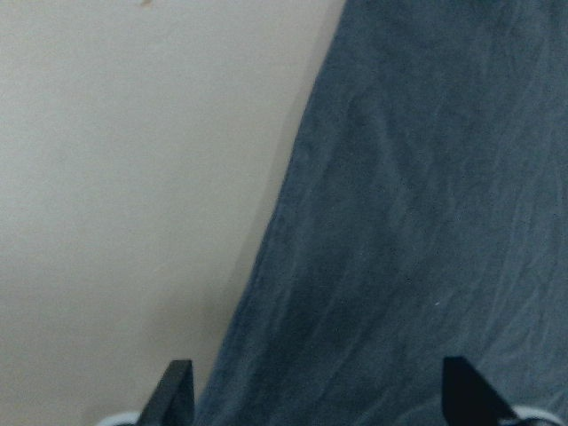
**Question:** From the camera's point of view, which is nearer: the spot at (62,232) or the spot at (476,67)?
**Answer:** The spot at (62,232)

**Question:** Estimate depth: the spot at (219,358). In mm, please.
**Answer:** ~196 millimeters

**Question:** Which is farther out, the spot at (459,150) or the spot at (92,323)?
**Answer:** The spot at (459,150)

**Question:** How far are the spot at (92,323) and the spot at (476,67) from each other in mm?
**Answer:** ~260 millimeters

